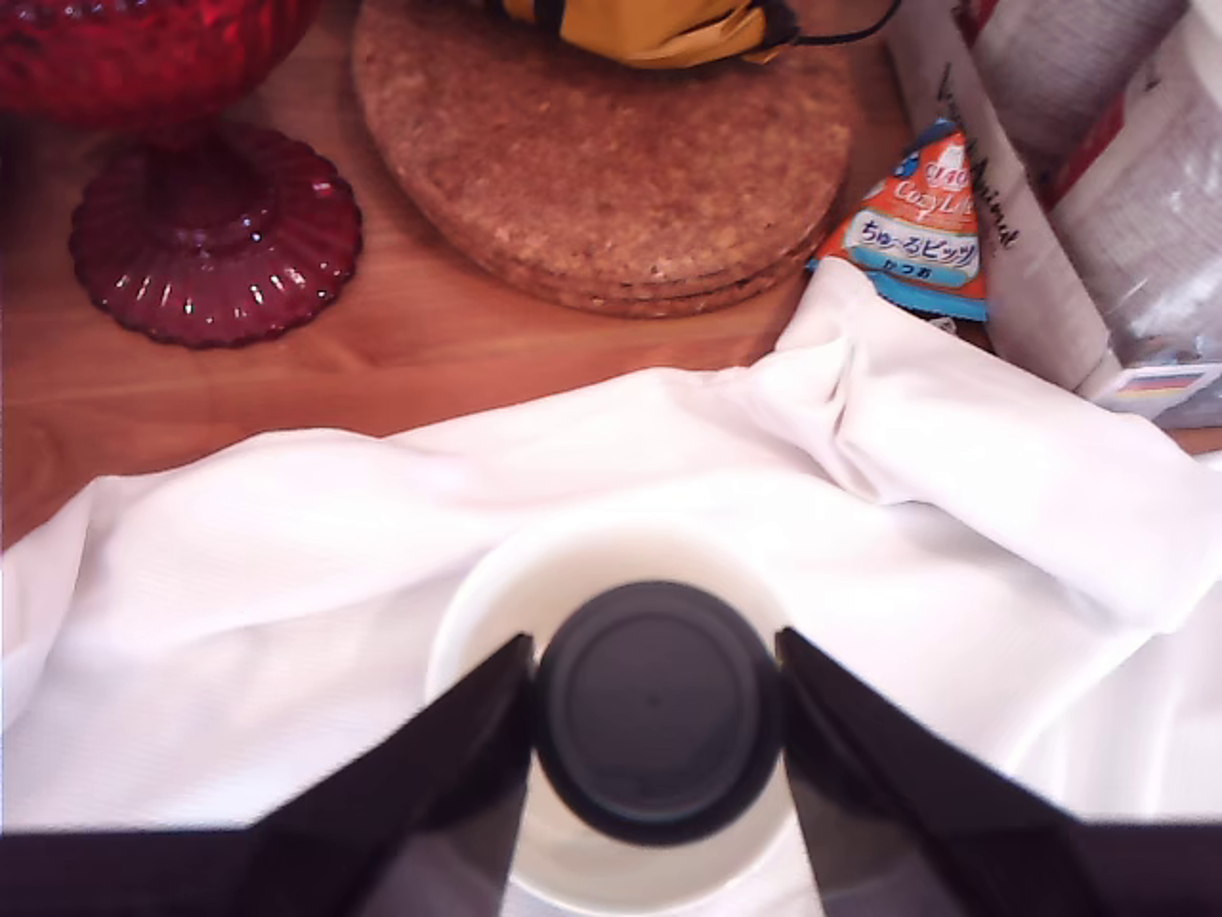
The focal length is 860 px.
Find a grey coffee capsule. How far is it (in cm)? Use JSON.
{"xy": [659, 709], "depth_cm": 10.9}
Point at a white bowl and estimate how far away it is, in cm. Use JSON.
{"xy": [501, 604], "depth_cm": 19.1}
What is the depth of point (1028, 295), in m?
0.299
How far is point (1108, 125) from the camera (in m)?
0.269
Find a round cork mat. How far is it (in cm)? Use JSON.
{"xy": [602, 144], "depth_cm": 31.2}
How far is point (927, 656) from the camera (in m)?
0.270
